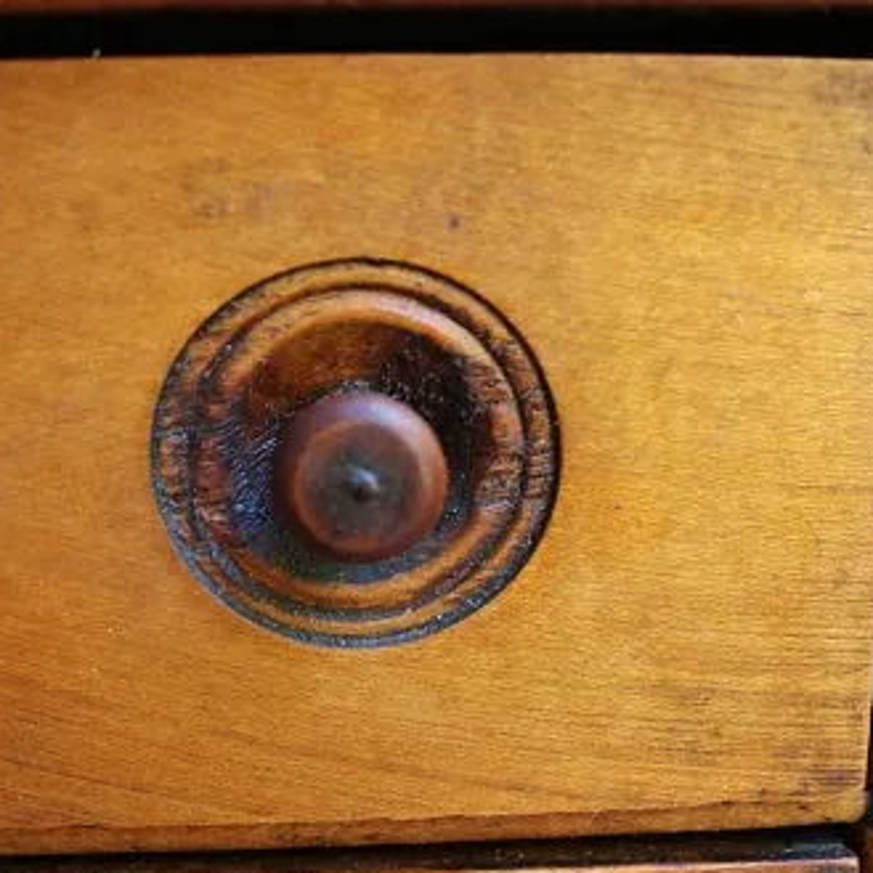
- The carved concentric ring located at 311,367: how wide (metres)? Just the number.
= 0.043
- Where along the depth axis is the drawer front located at 62,486, counting from the camera (metres)? Just the number.
= 0.168
- How far does the carved concentric ring located at 311,367 lie from the point of view of this shot (metres)? Just the number.
= 0.171
